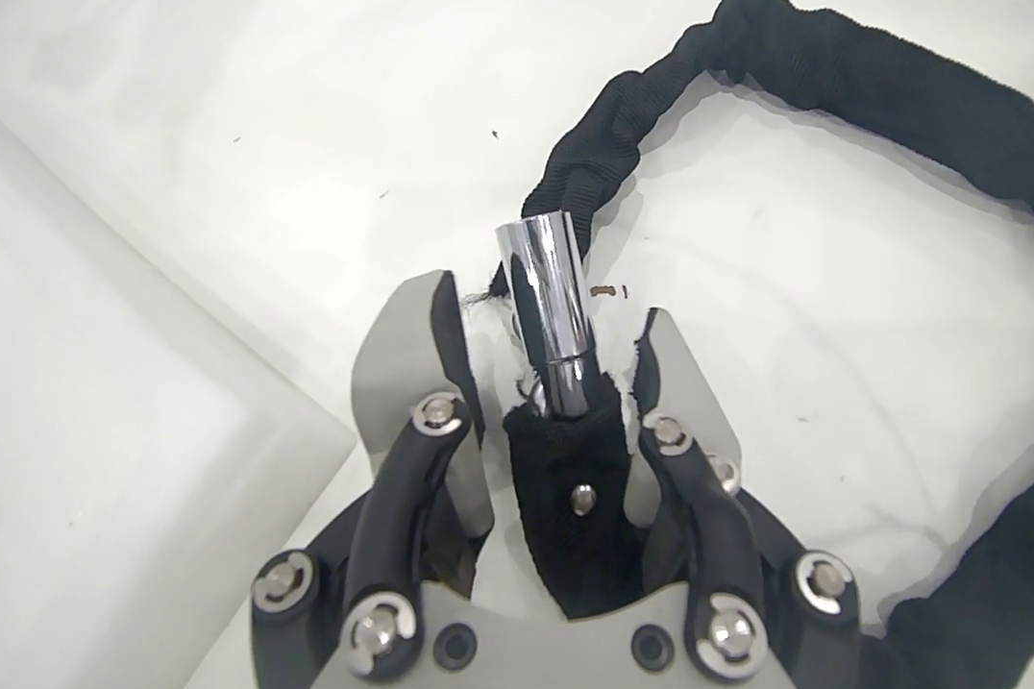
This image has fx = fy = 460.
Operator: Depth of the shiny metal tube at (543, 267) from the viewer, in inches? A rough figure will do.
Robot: Maybe 4 in.
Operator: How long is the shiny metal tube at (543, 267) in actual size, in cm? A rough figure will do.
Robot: It's about 5 cm long.
